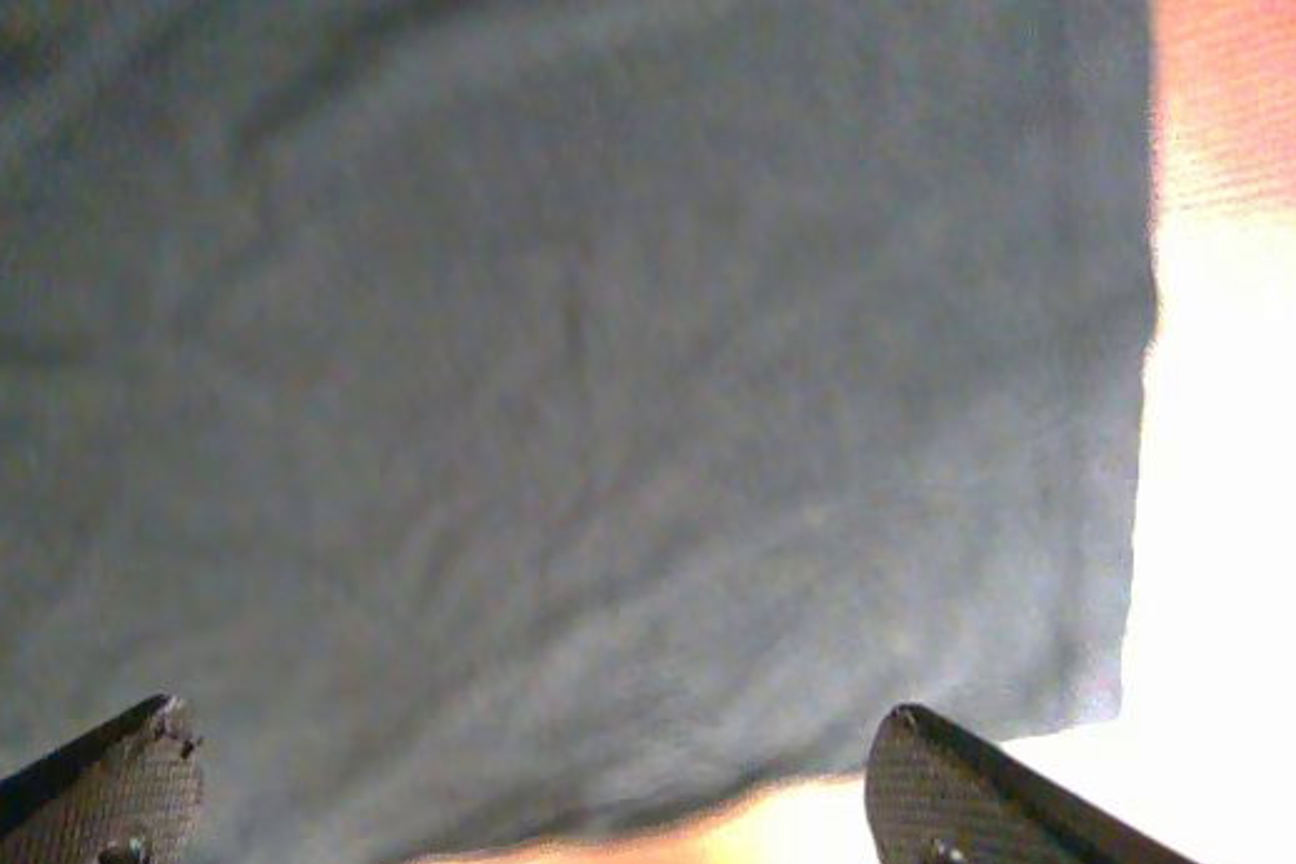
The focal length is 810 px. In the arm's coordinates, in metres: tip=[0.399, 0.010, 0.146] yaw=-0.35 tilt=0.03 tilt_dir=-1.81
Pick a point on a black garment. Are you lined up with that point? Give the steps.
Black garment: at (458, 383)
Spot straight below the gripper: (533, 330)
Error right in the picture ≈ -0.023 m
Error up in the picture ≈ -0.017 m
Picture right, in the arm's axes = (cos(yaw), sin(yaw)) = (cos(-0.35), sin(-0.35)) = (0.939, -0.343)
Picture up, in the arm's axes = (-sin(yaw), cos(yaw)) = (0.343, 0.939)
Move = error right · picture right + error up · picture up = -0.023 · (0.939, -0.343) + (-0.017) · (0.343, 0.939) = (-0.027, -0.008) m
Target = tip + move = (0.399, 0.010) + (-0.027, -0.008) = (0.372, 0.002) m
Distance to move = √((-0.027)² + (-0.008)²) = 0.028 m
Lined up (within 0.02 m)? 0.028 ≥ 0.02, so no
